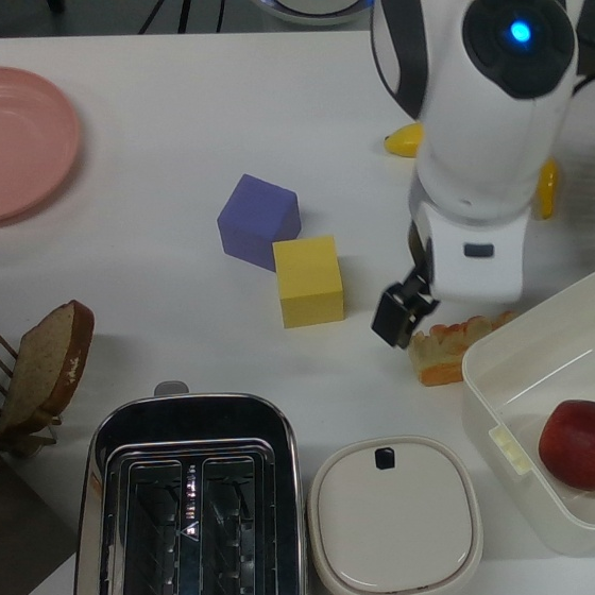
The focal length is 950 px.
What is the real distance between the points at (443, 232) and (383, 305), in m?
0.123
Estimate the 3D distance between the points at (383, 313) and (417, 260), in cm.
5.6
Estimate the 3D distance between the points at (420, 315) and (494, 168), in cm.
21.6
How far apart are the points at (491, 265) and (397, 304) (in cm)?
11.3
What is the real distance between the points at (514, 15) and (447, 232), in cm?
15.6
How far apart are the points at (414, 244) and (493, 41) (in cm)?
21.5
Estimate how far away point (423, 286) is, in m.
0.760
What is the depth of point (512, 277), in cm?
66.2
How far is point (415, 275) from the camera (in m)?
0.764
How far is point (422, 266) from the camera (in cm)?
74.3
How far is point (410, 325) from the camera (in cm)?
80.0
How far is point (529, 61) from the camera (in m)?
0.546
